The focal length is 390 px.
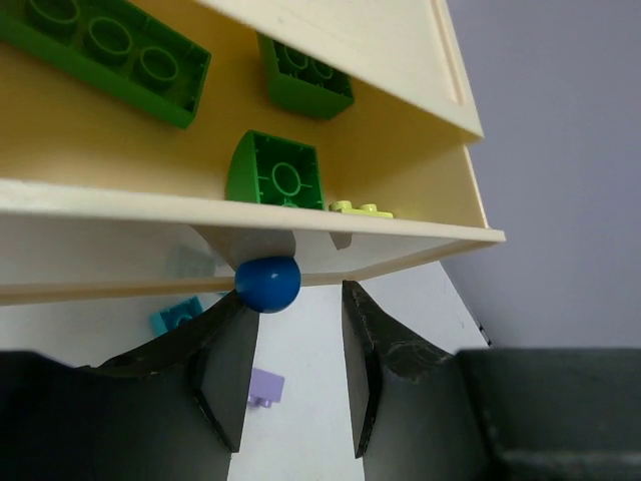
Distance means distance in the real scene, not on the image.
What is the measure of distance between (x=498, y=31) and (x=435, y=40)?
14.95 inches

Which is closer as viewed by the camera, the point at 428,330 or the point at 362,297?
the point at 362,297

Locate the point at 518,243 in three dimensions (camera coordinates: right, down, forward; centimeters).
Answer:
(29.0, -0.2, 55.1)

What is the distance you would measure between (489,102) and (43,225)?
526 millimetres

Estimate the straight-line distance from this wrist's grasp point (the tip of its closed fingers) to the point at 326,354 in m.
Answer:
0.248

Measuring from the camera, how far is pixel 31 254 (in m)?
0.077

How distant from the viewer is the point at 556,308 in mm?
568

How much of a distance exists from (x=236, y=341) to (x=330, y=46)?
0.081 metres

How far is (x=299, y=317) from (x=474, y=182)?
0.251 meters

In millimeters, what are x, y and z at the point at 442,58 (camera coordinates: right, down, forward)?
(48, -70, 146)

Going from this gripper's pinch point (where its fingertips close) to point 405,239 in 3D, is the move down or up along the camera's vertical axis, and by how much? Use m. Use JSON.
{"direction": "up", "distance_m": 0.018}

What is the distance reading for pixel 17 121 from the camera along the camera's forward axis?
0.118 m

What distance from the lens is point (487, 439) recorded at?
0.100 ft

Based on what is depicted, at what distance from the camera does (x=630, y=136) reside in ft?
1.403

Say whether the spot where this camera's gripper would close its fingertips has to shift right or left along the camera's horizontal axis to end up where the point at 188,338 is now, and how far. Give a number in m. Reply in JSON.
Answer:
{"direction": "left", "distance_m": 0.023}

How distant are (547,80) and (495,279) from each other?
0.285 m

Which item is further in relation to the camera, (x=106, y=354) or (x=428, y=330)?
(x=428, y=330)

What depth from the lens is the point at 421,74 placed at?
130mm

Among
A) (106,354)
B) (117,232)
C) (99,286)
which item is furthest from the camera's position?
(106,354)

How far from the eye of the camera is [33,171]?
4.63 inches

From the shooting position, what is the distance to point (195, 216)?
68 millimetres

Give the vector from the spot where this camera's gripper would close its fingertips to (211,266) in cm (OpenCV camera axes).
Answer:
(-2.4, -1.0, -3.6)

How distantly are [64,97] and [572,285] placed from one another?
61.2cm

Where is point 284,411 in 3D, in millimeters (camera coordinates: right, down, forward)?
(-24, 142, 333)

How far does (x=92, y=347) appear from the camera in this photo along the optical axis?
0.833 ft

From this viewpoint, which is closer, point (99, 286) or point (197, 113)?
point (99, 286)

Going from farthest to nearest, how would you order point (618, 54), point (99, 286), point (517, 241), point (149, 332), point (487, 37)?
1. point (517, 241)
2. point (487, 37)
3. point (618, 54)
4. point (149, 332)
5. point (99, 286)
